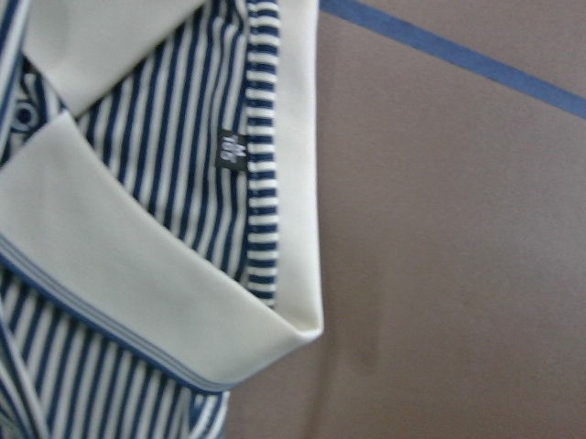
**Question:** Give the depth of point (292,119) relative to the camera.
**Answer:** 17.0 centimetres

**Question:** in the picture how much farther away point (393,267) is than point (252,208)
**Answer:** 2.9 centimetres

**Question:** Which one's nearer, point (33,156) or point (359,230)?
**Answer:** point (33,156)

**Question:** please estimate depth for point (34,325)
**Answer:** 14.7 centimetres

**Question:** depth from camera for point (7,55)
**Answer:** 13.9 centimetres

